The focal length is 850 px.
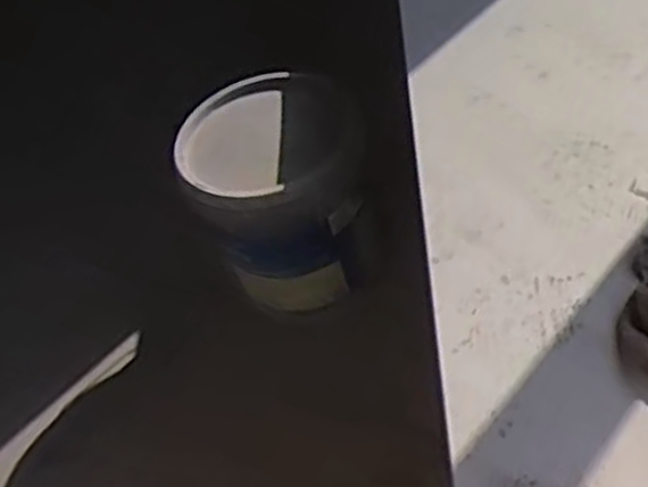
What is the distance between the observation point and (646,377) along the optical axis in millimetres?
744

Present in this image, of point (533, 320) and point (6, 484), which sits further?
point (6, 484)

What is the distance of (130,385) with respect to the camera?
1608 mm

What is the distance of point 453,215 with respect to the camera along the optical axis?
908 millimetres

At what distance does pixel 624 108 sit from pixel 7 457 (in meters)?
1.169

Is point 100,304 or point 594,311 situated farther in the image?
point 100,304

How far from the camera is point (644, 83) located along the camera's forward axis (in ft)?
3.216

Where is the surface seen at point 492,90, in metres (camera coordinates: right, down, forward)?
(0.207, -0.188, 1.025)

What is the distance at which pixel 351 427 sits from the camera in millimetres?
1517

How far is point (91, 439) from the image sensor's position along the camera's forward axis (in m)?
1.557

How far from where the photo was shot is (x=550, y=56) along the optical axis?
41.18 inches

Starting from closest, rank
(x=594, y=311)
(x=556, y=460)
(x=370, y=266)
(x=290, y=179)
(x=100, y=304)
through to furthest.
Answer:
(x=556, y=460) < (x=594, y=311) < (x=290, y=179) < (x=370, y=266) < (x=100, y=304)

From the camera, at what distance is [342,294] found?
5.039ft

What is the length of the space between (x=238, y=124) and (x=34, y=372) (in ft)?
1.968

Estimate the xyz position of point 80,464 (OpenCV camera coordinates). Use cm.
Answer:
(-39.1, 35.7, 153.2)

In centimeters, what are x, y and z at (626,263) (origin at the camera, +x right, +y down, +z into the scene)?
(30.0, 2.1, 82.3)

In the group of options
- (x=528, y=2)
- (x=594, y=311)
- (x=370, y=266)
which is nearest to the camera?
(x=594, y=311)

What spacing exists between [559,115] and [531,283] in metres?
0.248

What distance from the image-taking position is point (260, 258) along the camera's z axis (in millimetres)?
1478

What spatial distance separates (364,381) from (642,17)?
79.1 cm

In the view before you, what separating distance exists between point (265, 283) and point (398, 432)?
1.130 ft

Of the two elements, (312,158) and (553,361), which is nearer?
(553,361)

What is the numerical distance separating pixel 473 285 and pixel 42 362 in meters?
1.048
